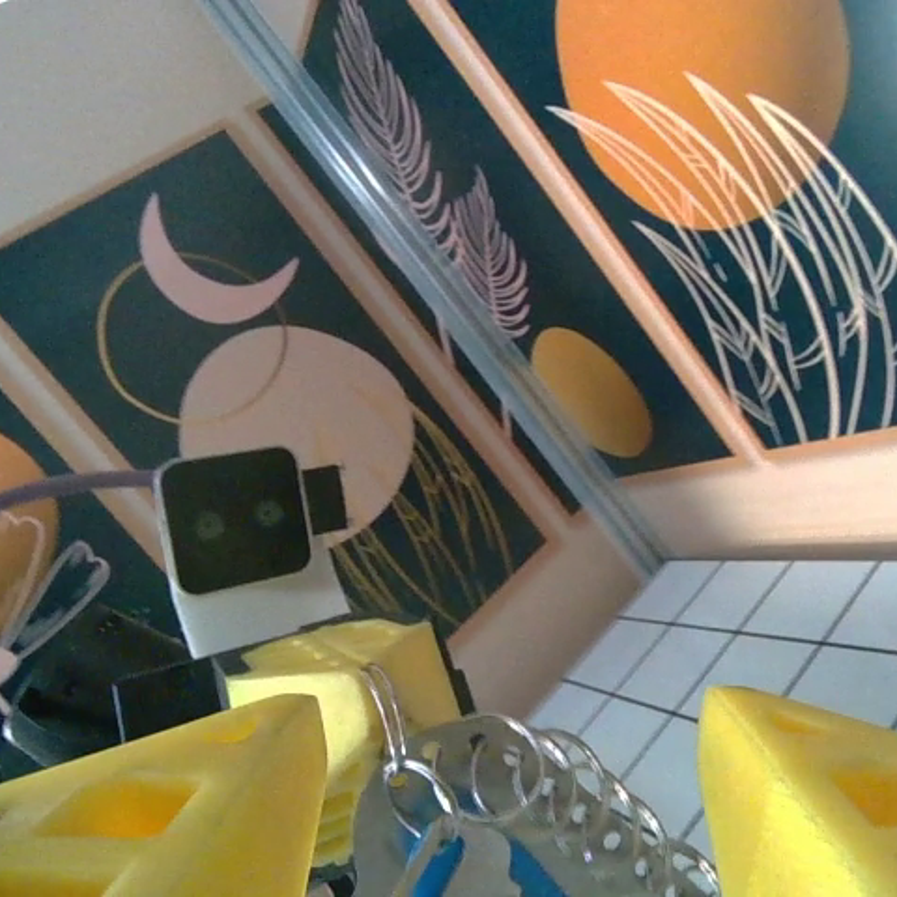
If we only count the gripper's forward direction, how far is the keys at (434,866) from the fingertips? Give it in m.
0.022 meters
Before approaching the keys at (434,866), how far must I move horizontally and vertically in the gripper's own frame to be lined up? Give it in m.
left by 0.014 meters / down by 0.059 meters
